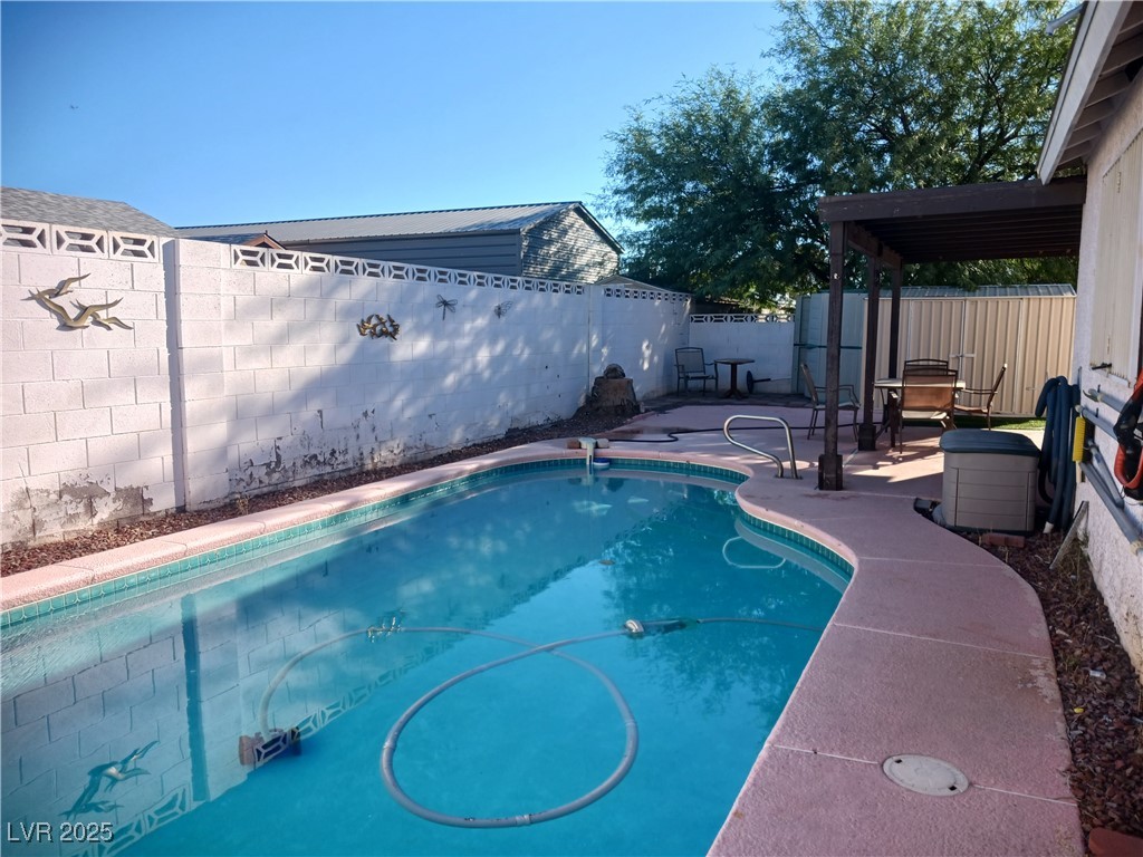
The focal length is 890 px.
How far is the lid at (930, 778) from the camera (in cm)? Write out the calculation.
Edge pixels: (882, 762), (968, 788)
True span ≈ 27.8 cm
Span in pixels = √((968 − 882)² + (788 − 762)²) = 90 px
Distance = focal length × true span ÷ span in pixels = 890 × 27.8 ÷ 90 = 274.9 cm
